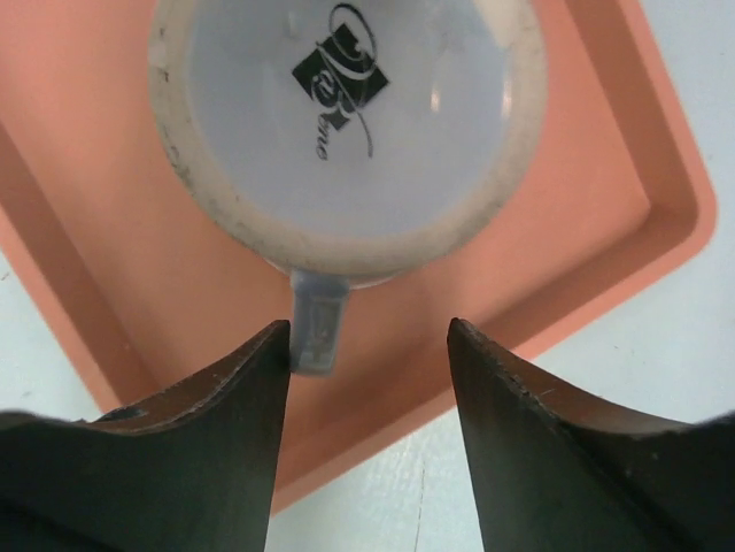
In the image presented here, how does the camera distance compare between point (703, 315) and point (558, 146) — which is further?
point (703, 315)

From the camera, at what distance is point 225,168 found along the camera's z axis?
3.17 inches

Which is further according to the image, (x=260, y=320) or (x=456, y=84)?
(x=260, y=320)

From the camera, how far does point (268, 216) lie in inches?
3.22

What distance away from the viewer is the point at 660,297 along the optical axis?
20.2 centimetres

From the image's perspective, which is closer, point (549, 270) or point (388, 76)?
point (388, 76)

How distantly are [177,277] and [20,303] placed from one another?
0.07 metres

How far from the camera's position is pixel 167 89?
8.0cm

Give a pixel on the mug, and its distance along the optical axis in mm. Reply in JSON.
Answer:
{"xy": [345, 109], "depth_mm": 82}

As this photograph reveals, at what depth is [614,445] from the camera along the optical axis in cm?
4.8

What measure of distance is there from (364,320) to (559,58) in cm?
13.2

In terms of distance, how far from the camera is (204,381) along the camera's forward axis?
0.311 feet

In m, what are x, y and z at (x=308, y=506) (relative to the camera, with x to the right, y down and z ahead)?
(-0.027, 0.096, 0.190)

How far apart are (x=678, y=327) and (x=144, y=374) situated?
227mm

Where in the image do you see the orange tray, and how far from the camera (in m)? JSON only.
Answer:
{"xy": [672, 219], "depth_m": 0.171}

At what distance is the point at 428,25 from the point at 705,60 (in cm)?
19.2

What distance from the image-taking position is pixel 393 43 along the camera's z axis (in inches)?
3.18

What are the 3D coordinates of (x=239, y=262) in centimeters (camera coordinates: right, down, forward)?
(-5.1, -0.6, 17.0)

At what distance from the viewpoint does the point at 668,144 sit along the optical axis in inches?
6.49
